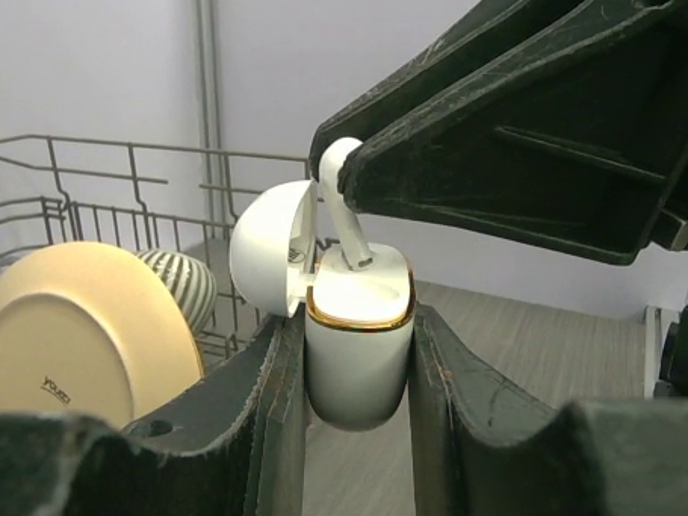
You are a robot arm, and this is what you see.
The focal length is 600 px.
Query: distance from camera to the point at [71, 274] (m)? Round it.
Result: about 0.38 m
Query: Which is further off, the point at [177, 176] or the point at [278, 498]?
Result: the point at [177, 176]
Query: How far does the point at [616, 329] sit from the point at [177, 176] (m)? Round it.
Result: about 0.70 m
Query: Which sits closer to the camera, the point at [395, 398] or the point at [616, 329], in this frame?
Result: the point at [395, 398]
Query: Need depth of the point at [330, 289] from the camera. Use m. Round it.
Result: about 0.12 m
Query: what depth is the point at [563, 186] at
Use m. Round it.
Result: about 0.15 m
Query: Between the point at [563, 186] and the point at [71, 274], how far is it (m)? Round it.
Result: about 0.33 m
